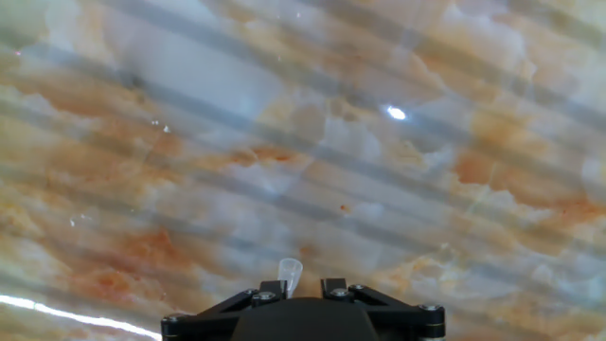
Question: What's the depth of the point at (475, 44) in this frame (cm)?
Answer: around 24.3 cm

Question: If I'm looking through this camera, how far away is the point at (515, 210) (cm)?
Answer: around 28.6 cm

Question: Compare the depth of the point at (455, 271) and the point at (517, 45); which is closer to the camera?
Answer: the point at (517, 45)

